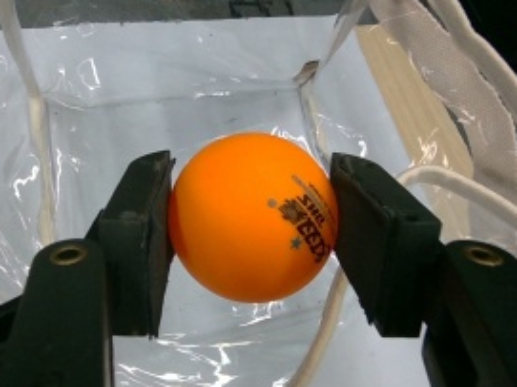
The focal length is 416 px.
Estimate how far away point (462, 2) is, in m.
1.321
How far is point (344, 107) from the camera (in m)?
0.403
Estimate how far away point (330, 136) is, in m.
0.385
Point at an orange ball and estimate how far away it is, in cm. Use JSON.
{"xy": [252, 216], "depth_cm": 8.3}
